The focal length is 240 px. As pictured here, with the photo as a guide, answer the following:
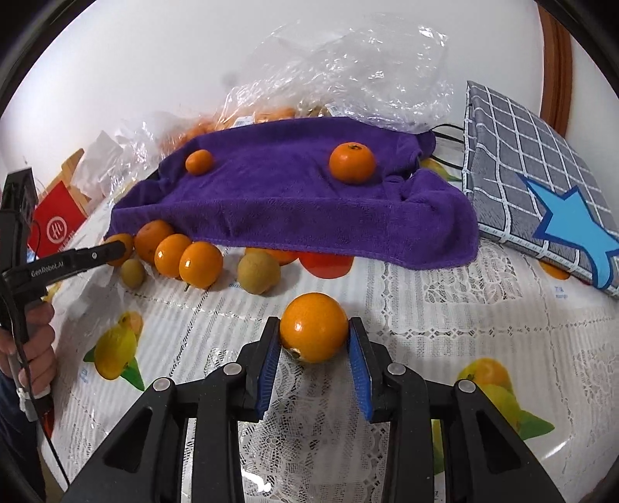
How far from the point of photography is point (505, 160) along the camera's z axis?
0.187 metres

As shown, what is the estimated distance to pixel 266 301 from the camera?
0.483ft

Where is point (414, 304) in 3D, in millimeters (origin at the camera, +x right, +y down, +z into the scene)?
(59, 24, 131)

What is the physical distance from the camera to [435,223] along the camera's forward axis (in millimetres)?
130

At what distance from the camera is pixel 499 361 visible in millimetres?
95

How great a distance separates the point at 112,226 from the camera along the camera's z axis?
21.5cm

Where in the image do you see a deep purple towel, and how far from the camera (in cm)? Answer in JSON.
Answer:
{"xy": [294, 201], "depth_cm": 14.9}

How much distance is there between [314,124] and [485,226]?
24.8 centimetres

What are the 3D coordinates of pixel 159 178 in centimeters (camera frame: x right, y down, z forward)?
(-21.8, -12.0, 27.0)

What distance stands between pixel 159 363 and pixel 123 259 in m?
0.130

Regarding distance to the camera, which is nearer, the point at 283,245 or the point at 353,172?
the point at 283,245

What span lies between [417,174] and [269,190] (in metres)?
0.138

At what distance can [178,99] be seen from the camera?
42.3 centimetres

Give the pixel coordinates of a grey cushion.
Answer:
(514, 154)

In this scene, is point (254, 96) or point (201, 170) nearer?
point (201, 170)

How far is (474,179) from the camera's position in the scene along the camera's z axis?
17.5cm

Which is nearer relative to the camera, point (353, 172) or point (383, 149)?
point (353, 172)

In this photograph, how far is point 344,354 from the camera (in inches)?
4.64

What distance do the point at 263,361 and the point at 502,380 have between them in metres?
0.126
